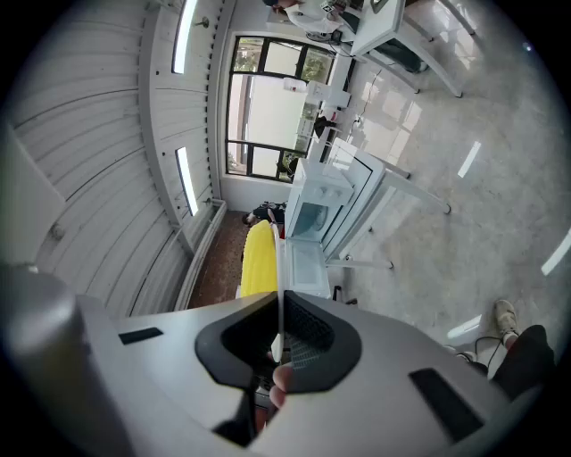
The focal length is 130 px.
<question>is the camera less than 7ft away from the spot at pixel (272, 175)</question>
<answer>No</answer>
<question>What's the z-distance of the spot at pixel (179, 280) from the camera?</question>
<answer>8.0ft</answer>
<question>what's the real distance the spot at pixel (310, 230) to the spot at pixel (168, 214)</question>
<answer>7.8ft</answer>
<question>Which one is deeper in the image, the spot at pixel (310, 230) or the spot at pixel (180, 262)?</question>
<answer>The spot at pixel (180, 262)</answer>
